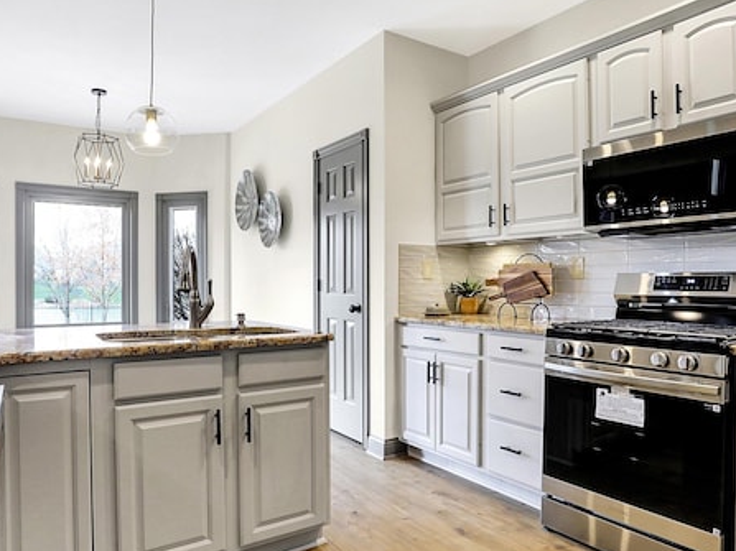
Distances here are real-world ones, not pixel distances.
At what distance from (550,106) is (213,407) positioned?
2312mm

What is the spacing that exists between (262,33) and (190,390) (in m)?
2.67

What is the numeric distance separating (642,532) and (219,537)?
1.62m

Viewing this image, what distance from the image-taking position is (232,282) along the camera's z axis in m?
6.46

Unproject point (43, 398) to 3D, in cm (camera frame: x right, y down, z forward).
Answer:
(-102, 39, 189)

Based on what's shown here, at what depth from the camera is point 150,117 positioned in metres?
2.81

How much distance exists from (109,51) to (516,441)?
372 centimetres

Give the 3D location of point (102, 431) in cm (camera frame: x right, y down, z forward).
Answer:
(-88, 52, 200)

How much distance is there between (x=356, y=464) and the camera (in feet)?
11.9

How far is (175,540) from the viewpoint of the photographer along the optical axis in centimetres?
211

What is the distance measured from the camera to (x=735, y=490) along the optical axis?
2.03 meters

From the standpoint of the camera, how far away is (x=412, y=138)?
12.6ft

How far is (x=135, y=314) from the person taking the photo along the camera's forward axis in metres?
6.50

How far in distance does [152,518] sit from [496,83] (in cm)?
285

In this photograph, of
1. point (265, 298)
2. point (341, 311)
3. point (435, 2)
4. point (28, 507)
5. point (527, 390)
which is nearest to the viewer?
point (28, 507)

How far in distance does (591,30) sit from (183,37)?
2.58 meters

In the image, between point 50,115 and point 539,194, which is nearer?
point 539,194

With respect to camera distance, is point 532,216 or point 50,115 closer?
point 532,216

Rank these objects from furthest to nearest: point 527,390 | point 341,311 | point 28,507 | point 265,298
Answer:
point 265,298 > point 341,311 > point 527,390 > point 28,507

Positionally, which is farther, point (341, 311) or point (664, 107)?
point (341, 311)

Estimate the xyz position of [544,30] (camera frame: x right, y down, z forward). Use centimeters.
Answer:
(108, -151, 360)

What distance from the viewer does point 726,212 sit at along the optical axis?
235 centimetres

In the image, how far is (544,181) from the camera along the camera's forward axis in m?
3.21
